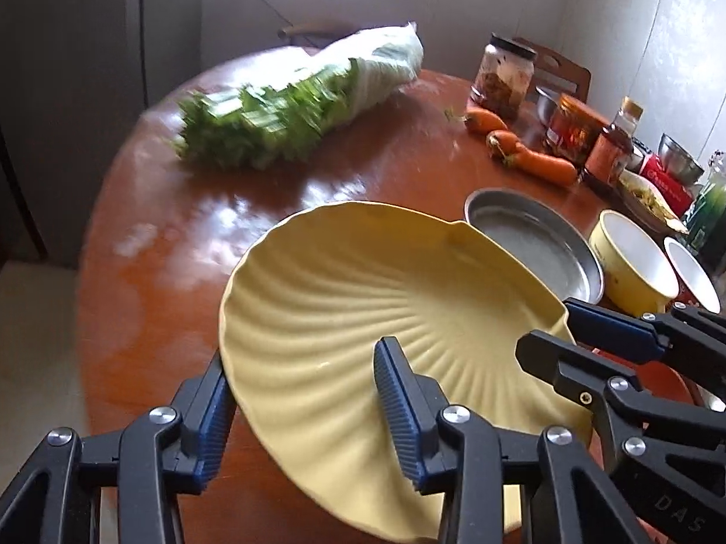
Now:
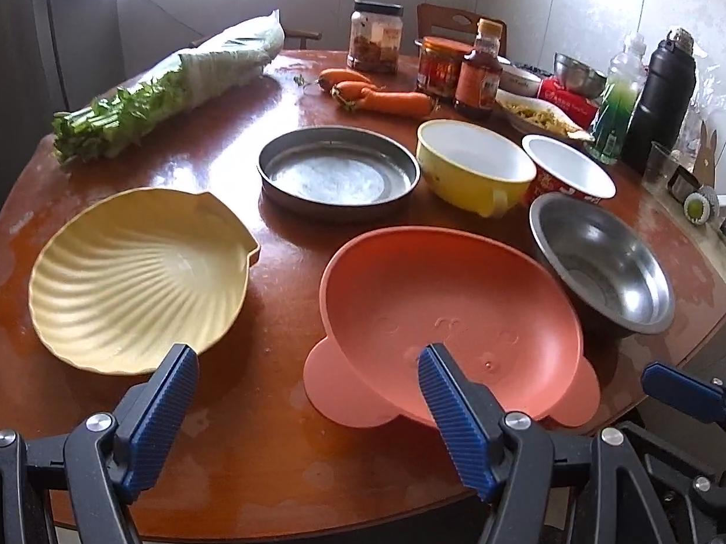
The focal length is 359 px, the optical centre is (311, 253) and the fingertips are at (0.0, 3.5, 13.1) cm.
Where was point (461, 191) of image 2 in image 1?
[635, 300]
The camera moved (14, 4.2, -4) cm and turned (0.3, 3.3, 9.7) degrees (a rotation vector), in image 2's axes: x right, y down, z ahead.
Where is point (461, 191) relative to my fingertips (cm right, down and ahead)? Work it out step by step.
In image 1: (635, 300)
Lens distortion: too large to triangulate
Depth ≈ 26.2 cm
Right of the camera ≈ 11.8 cm
Down from the camera ≈ -4.9 cm
Offset = (right, down, depth) - fingertips = (11.8, -4.9, 26.2) - (0.0, 3.5, 13.1) = (11.8, -8.4, 13.1) cm
If I closed now, would that point be between the fingertips? no
